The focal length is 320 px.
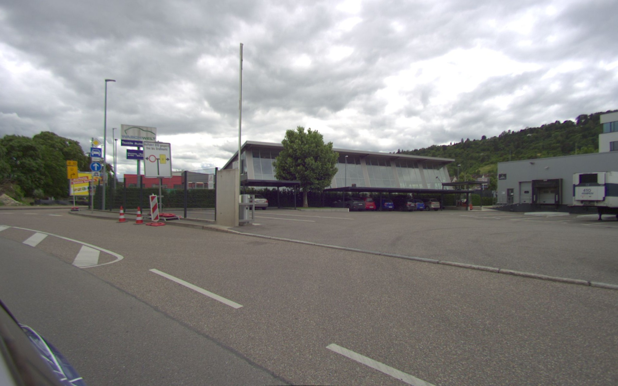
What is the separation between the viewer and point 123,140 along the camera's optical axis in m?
40.3

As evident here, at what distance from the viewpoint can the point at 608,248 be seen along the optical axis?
7535mm

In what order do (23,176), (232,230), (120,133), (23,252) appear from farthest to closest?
(23,176)
(120,133)
(232,230)
(23,252)

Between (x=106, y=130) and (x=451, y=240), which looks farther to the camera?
(x=106, y=130)

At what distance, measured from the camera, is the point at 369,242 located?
876 cm

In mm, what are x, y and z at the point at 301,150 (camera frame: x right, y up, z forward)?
(-319, 4190, 33386)

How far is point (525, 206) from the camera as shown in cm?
4354

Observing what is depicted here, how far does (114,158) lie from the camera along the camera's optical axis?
1820 inches

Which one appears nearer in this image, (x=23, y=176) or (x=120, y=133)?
(x=120, y=133)

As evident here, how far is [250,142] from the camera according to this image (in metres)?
49.2

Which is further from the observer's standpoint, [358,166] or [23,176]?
[23,176]

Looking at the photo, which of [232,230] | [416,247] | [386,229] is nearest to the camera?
[416,247]

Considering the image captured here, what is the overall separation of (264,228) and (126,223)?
7.91m

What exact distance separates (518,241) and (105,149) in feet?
85.7

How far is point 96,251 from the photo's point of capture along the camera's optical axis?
8413 mm

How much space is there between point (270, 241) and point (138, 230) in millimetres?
6275

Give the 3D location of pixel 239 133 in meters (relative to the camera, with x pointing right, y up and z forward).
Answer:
(-2.50, 2.21, 12.41)

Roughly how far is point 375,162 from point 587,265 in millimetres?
57558

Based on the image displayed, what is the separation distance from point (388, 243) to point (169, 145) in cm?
1150

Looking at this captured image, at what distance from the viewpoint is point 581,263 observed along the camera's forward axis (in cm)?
591

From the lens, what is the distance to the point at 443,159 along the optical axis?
6784 cm

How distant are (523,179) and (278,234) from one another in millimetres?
47589

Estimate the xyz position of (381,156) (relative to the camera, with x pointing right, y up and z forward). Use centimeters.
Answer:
(1494, 661, 6229)
